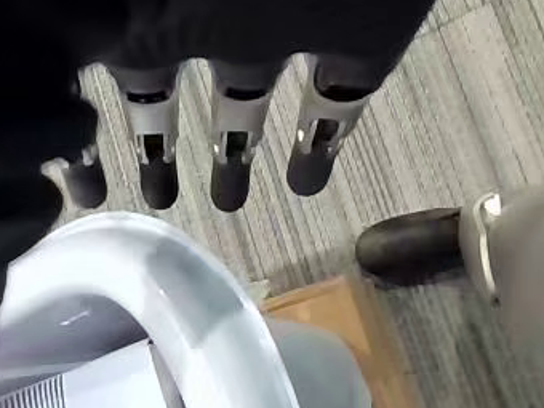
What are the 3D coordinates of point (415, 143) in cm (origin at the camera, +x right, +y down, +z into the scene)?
(16.8, -7.0, 68.7)

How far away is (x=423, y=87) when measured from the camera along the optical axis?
0.70 metres

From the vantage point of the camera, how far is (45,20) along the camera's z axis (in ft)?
0.19

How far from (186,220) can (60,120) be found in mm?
678

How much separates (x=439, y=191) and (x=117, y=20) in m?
0.64

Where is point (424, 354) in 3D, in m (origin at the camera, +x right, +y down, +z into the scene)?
(0.178, 0.181, 0.639)

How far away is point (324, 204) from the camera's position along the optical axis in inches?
27.21

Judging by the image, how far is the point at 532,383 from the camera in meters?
0.61

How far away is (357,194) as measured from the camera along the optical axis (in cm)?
68.5

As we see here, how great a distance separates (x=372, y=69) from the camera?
0.394 feet

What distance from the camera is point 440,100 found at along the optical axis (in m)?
0.69

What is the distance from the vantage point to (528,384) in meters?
0.61

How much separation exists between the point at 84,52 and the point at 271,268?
63.7cm

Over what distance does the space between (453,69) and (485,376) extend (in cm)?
36.2

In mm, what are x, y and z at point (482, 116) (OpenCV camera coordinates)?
(237, -97, 682)

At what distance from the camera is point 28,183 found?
6.1 cm

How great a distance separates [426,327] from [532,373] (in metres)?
0.11
